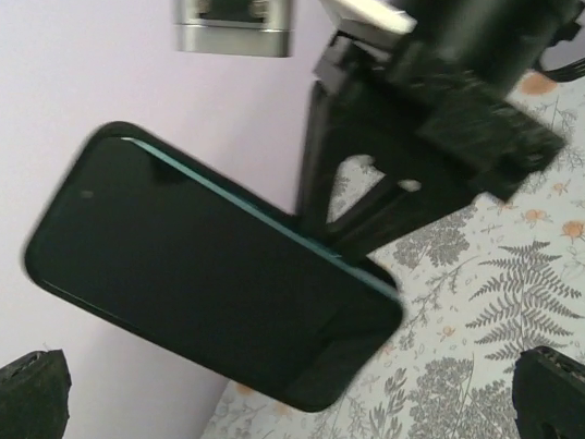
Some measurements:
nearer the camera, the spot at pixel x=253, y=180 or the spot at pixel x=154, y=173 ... the spot at pixel x=154, y=173
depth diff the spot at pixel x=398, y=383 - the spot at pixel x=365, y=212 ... 27.9 cm
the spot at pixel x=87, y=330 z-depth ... 47.7 cm
